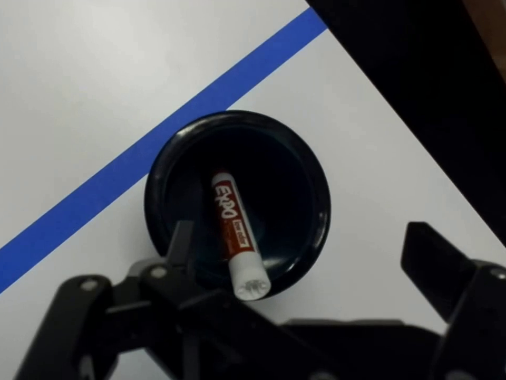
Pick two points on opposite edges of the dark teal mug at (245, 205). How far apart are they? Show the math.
Actual size ~ 10.4 cm
Edge pixels: (163, 147), (317, 257)
Size in the image = sqrt((317 - 163)**2 + (257 - 147)**2) = 189 px
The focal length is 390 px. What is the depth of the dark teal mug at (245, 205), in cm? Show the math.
Distance from the camera = focal length * actual size / size in the image = 390 * 10.4 / 189 = 21.5 cm
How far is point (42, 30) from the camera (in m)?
0.29
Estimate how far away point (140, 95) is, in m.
0.30
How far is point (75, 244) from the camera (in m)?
0.28
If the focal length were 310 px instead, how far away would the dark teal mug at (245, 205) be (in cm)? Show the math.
Distance from the camera = focal length * actual size / size in the image = 310 * 10.4 / 189 = 17.1 cm
